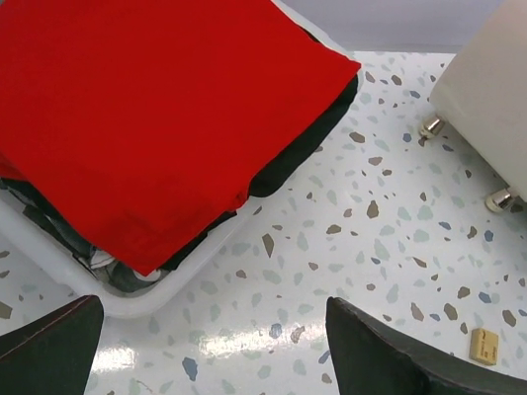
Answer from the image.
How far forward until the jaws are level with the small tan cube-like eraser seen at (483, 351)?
around 9.2 cm
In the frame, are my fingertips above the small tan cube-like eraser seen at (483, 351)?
yes
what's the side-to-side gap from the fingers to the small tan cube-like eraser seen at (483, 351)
26.3 cm right
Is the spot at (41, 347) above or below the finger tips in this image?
below
